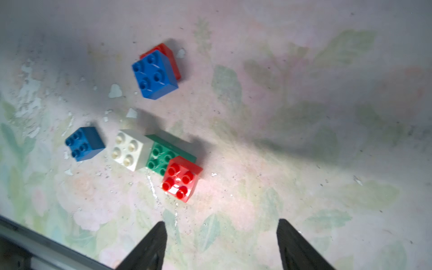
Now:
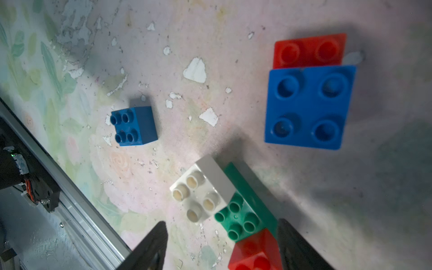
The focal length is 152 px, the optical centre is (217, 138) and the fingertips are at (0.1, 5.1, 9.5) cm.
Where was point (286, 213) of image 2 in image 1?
[194, 147]
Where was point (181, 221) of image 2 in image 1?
[141, 202]
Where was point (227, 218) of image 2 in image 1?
[158, 165]
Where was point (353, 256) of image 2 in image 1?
[236, 150]
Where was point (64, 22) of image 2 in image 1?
[20, 101]
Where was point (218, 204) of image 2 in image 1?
[139, 148]
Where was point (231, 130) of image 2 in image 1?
[146, 114]
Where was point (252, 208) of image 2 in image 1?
[169, 149]
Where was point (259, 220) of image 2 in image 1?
[175, 153]
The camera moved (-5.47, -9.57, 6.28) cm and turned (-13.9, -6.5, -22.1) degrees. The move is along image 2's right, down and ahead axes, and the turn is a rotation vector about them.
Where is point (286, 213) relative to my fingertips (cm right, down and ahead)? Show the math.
Same point in image 1: (194, 147)
Lens distortion: small
With the camera's turn undone = (194, 147) rotated by (13.9, 6.5, 22.1) degrees = (216, 105)
Parallax in y = 105 - 213 = -108 px
Pixels from centre = 105 - 138 = -33 px
Depth = (focal length * move down - pixels from centre * move ahead) / parallax = (152 * (-9.57) - (-33) * 6.28) / (-108) = (-1454.64 - (-207.24)) / (-108) = -1247.4 / (-108) = 11.6 cm
Right of the camera ~ 5.2 cm
Down from the camera ~ 5.2 cm
Offset = (right, down, depth) - fingertips = (5.2, 5.2, 11.6) - (0.1, 5.1, 9.5) = (5.1, 0.1, 2.1) cm
Between the fingers? no
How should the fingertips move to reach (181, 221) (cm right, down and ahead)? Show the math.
Same point in image 1: (141, 202)
Lens distortion: small
With the camera's turn undone = (141, 202) rotated by (13.9, 6.5, 22.1) degrees = (154, 134)
Parallax in y = 134 - 221 = -87 px
Pixels from centre = 134 - 138 = -4 px
Depth = (focal length * move down - pixels from centre * move ahead) / parallax = (152 * (-9.57) - (-4) * 6.28) / (-87) = (-1454.64 - (-25.12)) / (-87) = -1429.52 / (-87) = 16.4 cm
Right of the camera ~ -3.9 cm
Down from the camera ~ 8.4 cm
Offset = (right, down, depth) - fingertips = (-3.9, 8.4, 16.4) - (0.1, 5.1, 9.5) = (-4.0, 3.3, 6.9) cm
Between the fingers? no
